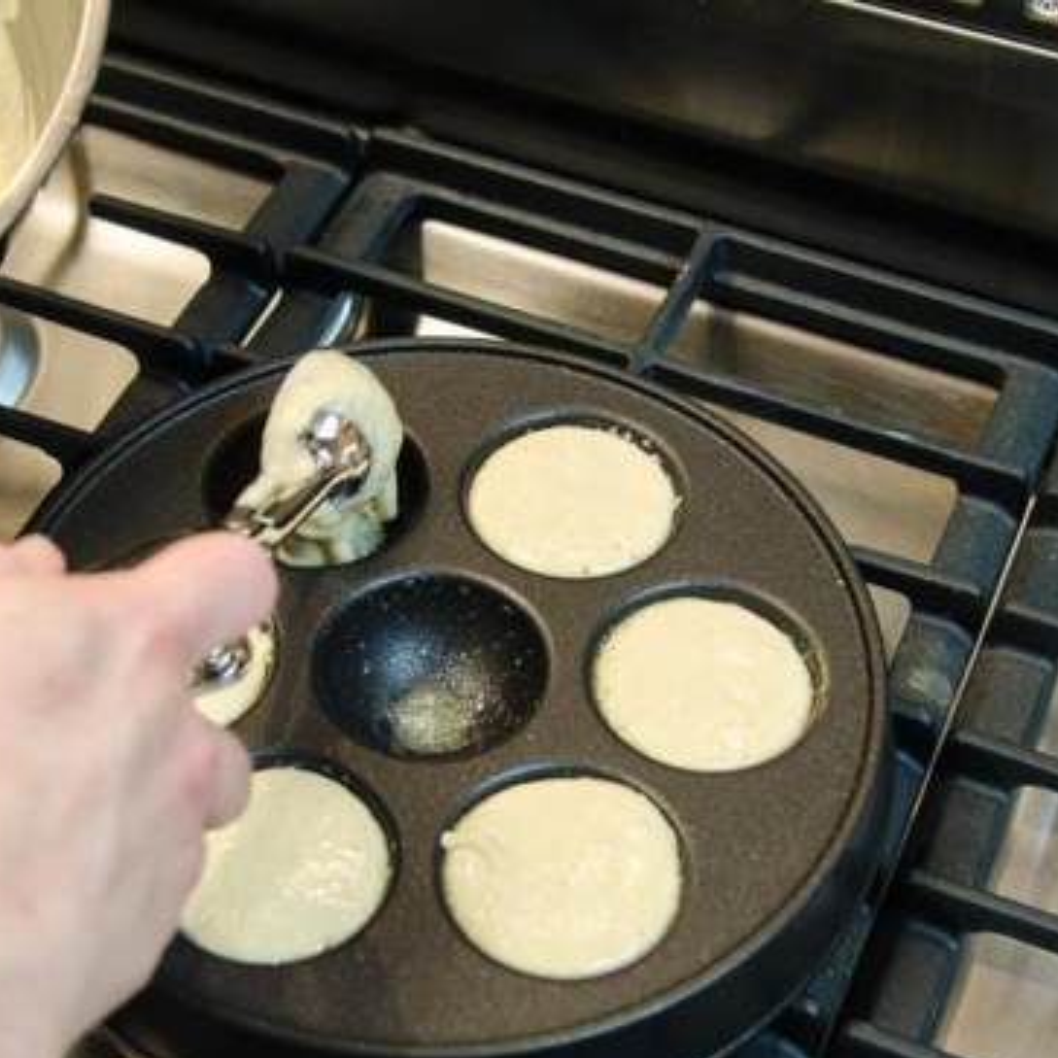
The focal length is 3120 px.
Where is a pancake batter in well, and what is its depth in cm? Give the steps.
Location: (563, 875)
Endpoints: (444, 875), (680, 878)
Apparent size = √((680 - 444)² + (878 - 875)²) = 236 px
Actual size ≈ 5.7 cm
Depth = focal length · actual size / apparent size = 3120 · 5.7 / 236 = 75.4 cm
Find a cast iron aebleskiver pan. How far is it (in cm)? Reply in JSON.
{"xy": [523, 721], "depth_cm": 80.0}
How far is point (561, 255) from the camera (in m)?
0.934
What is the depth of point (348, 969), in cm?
74.4
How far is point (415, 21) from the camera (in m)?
0.941
